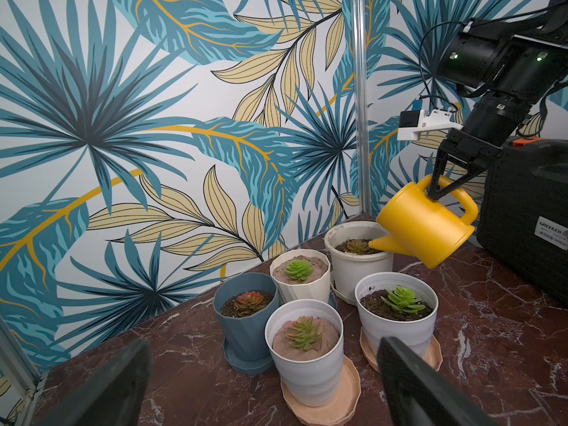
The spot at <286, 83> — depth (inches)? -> I'd say 30.9 inches.
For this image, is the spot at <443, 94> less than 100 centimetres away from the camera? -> Yes.
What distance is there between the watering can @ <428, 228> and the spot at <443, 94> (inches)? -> That's roughly 21.2 inches.
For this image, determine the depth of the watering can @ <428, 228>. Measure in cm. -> 41.8 centimetres or so.
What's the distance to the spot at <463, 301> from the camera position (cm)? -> Maybe 57.0 centimetres.
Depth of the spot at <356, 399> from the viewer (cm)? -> Roughly 40.7 centimetres.
